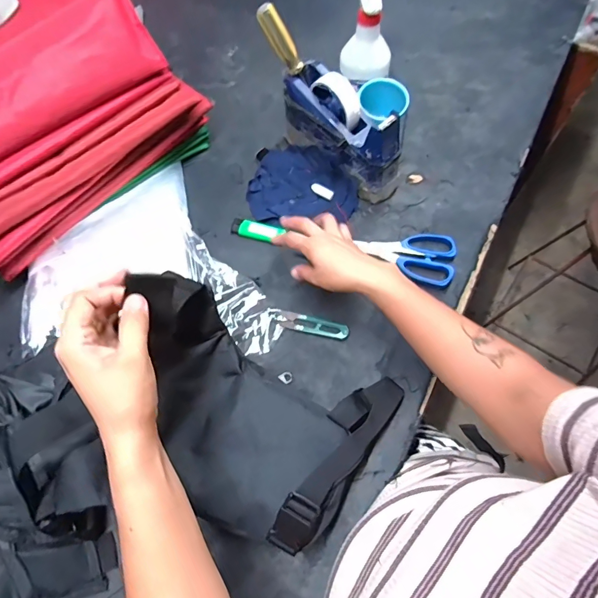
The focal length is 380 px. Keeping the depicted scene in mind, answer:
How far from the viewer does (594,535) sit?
0.191 m

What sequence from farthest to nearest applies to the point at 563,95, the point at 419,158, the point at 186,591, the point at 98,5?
the point at 563,95 → the point at 419,158 → the point at 98,5 → the point at 186,591

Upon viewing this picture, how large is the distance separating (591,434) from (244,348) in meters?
0.368

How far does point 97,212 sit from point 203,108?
22.4 centimetres

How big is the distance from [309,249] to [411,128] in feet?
1.152

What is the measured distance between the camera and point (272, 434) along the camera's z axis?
1.259ft

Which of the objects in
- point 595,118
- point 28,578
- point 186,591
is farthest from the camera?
point 595,118

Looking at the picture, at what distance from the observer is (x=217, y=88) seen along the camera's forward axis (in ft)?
2.420

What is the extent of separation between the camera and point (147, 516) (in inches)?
10.57

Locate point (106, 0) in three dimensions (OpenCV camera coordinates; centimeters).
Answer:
(-23.8, -36.8, 51.3)

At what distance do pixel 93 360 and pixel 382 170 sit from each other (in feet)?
1.456

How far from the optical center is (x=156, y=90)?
0.572 metres

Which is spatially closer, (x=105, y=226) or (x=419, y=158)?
(x=105, y=226)

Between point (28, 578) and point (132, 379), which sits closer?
point (132, 379)

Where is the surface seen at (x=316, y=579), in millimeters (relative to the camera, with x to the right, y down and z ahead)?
(18, 291, 378)

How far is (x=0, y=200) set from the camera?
19.57 inches

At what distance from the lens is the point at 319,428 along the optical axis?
388mm

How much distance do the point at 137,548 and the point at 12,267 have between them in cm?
45.2

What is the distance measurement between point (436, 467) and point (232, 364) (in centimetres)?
25.3

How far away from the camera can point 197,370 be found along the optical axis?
421 mm

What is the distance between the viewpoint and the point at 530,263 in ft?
4.368

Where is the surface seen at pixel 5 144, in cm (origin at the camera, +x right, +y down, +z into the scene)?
(-35.2, -18.4, 48.8)
